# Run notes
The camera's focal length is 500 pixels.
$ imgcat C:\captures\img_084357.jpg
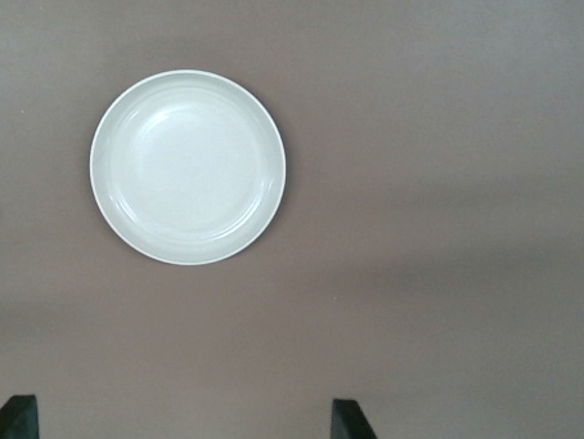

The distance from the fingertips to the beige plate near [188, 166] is 37.8 cm.
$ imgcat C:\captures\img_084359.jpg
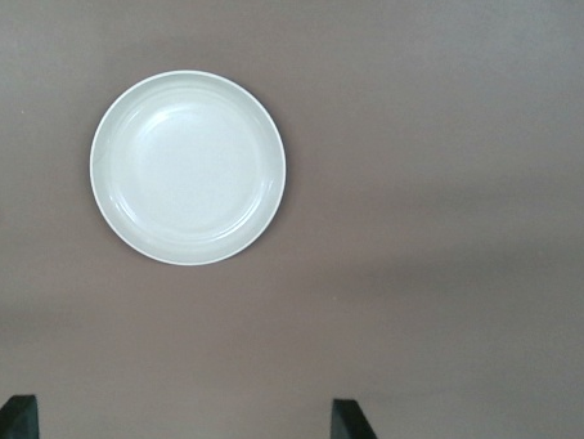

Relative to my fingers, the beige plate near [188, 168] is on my left.
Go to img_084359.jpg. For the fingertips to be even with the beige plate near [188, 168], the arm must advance 36.9 cm.
